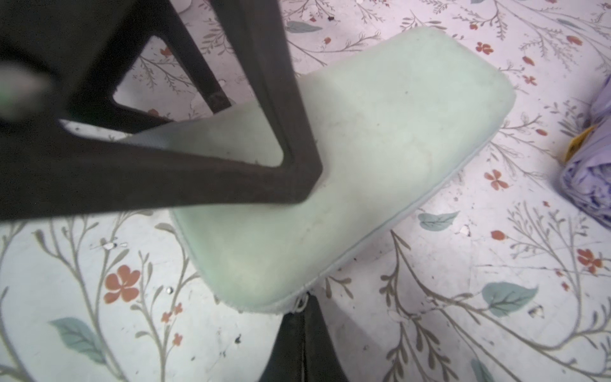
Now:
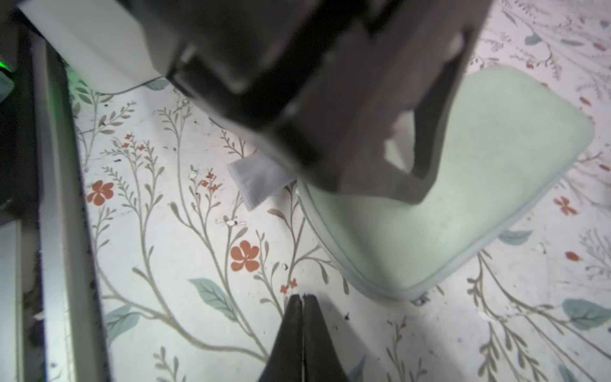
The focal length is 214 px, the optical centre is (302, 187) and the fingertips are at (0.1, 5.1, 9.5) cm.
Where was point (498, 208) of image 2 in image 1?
[395, 192]
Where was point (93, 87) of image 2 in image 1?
out of view
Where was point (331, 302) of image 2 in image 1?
[221, 325]
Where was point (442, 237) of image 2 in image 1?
[312, 236]
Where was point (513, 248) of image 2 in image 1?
[436, 234]
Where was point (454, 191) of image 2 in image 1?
[342, 176]
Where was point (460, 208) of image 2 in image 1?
[345, 195]
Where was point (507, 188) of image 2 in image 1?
[407, 166]
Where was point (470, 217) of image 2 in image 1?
[355, 206]
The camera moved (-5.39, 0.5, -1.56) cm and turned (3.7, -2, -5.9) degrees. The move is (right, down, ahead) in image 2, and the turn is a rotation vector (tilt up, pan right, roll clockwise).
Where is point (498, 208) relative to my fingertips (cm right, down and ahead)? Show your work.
In image 1: (395, 192)
Lens distortion: small
Corrected for the turn = (395, 192) rotated by (-3.7, 2, 5.9) degrees = (403, 216)
Parallax in x = 403 − 498 = -95 px
Pixels from centre = 403 − 302 = 101 px
Depth = (focal length × move right − pixels from centre × move ahead) ÷ parallax = (214 × (-5.39) − 101 × (-1.56)) ÷ (-95) = (-1153.46 − (-157.56)) ÷ (-95) = -995.9 ÷ (-95) = 10.5 cm
Right of the camera = (x − centre x) × depth ÷ focal length = (498 − 302) × 10.5 ÷ 214 = 9.6 cm
Down from the camera = (y − centre y) × depth ÷ focal length = (208 − 187) × 10.5 ÷ 214 = 1.0 cm
Offset = (right, down, depth) − fingertips = (9.6, 1.0, 10.5) − (0.1, 5.1, 9.5) = (9.5, -4.1, 1.0) cm
Between the fingers? no
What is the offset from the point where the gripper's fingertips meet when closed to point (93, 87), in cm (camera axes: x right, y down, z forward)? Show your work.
In image 1: out of view, so can't triangulate
Depth ≈ 15.5 cm
Right of the camera ≈ -15.3 cm
Down from the camera ≈ -6.7 cm
Offset = (right, down, depth) − fingertips = (-15.3, -6.7, 15.5) − (0.1, 5.1, 9.5) = (-15.4, -11.8, 6.0) cm
Between the fingers? no
